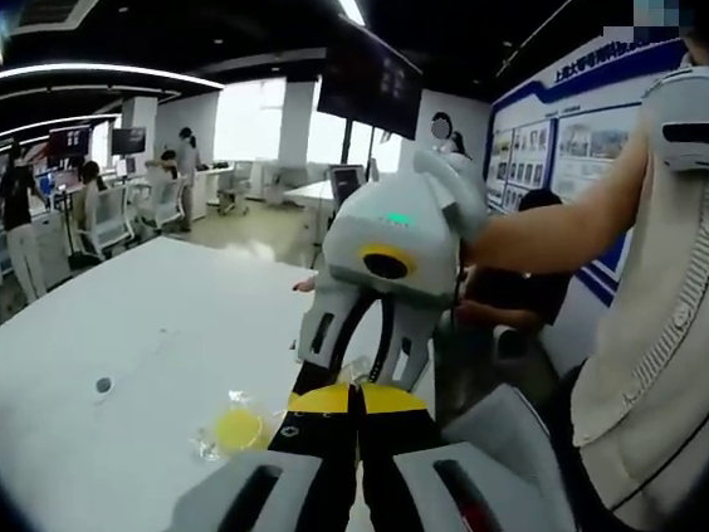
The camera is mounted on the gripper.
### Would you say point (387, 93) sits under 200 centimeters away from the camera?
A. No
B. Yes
B

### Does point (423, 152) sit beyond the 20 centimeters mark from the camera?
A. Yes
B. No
B

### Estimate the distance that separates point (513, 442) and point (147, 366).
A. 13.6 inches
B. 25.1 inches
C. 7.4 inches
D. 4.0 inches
B

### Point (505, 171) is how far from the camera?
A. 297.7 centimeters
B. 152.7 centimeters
A

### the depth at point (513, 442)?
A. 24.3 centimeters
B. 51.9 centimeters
A

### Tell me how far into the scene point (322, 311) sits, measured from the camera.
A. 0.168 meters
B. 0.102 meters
A

